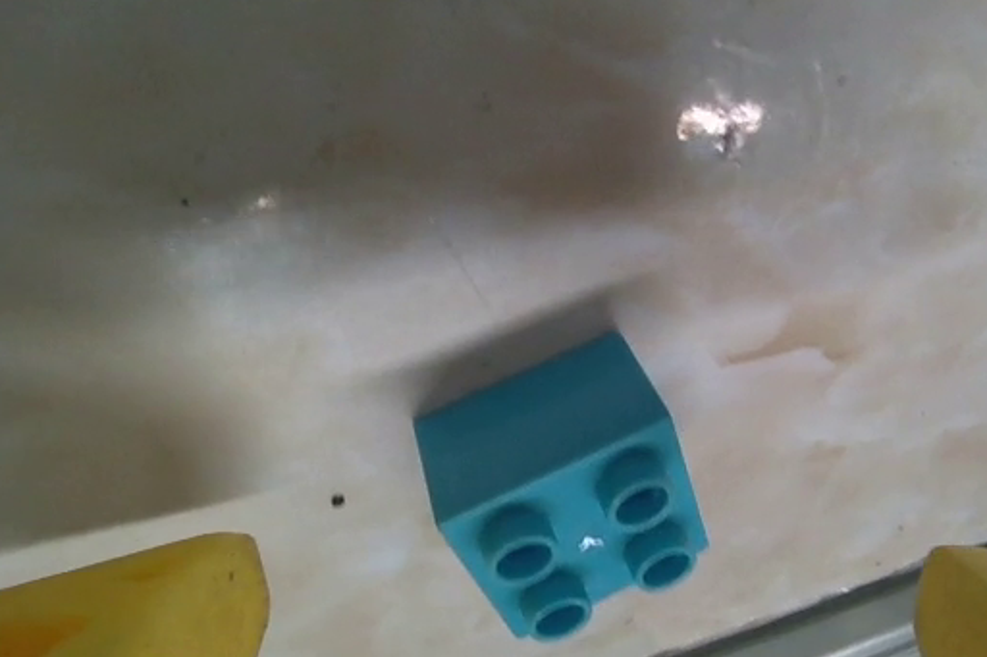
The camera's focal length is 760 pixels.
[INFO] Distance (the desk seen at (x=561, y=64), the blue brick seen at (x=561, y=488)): 50 millimeters
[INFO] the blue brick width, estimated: 31 millimeters
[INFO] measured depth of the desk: 83 millimeters
